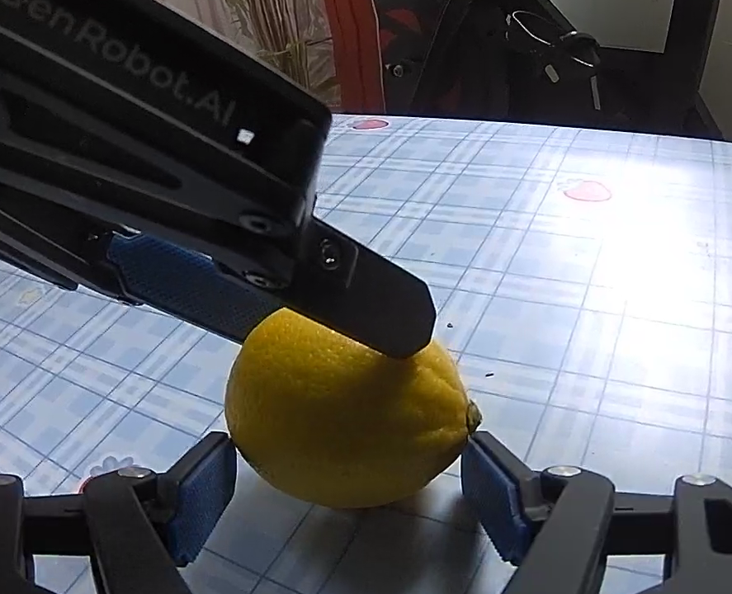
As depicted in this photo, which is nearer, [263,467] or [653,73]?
[263,467]

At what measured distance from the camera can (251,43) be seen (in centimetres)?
97.0

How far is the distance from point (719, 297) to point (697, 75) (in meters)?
0.690

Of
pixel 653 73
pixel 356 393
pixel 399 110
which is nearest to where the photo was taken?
pixel 356 393

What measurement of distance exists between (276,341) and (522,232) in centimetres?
17.3

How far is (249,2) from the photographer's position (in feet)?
3.078

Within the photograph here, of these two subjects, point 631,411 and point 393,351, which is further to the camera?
point 631,411

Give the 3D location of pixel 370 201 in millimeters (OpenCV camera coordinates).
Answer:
(3, -50, 323)

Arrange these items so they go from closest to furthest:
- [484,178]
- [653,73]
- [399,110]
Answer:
[484,178]
[653,73]
[399,110]

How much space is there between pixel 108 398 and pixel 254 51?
34.81 inches

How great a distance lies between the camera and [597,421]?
18.0 cm

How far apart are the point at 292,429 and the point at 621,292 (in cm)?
15.6

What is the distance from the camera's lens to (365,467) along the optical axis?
127 millimetres

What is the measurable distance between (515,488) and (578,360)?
115mm

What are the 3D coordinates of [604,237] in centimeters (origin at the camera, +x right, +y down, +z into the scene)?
(10.7, -2.6, 26.3)

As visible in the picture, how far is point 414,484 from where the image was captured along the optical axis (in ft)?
0.432

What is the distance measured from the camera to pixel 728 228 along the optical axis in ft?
0.825

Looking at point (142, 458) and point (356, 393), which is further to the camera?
point (142, 458)

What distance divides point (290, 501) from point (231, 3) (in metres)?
0.942

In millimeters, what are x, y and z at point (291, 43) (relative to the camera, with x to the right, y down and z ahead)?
(-126, -440, 1011)

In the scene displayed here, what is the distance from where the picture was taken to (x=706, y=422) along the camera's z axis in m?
0.170

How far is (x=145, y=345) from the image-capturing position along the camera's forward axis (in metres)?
0.250

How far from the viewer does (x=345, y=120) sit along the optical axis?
441 millimetres
